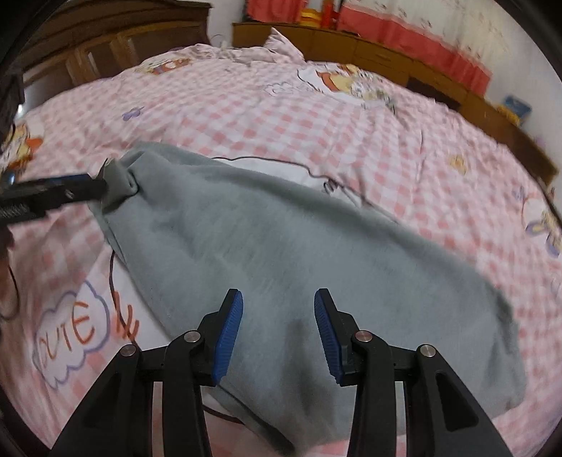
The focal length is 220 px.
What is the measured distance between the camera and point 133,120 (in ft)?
1.043

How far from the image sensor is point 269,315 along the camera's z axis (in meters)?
0.146

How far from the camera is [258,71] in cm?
55.1

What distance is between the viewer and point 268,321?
0.471ft

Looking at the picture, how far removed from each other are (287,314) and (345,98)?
517mm

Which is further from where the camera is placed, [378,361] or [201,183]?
[201,183]

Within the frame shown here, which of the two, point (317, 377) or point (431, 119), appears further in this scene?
point (431, 119)

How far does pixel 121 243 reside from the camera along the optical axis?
0.549 feet

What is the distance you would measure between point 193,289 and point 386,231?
176 mm

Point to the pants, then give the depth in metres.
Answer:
[279, 241], 0.188 metres

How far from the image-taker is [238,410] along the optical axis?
0.103 metres

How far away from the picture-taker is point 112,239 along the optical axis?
6.70 inches

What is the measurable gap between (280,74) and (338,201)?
52.8cm

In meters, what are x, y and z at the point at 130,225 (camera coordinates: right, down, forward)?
(-0.148, -0.004, 0.181)

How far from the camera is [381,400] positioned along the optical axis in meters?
0.044

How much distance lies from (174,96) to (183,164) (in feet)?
0.907

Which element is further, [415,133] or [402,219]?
[415,133]

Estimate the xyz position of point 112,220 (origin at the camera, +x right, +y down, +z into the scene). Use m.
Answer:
(-0.179, -0.011, 0.186)
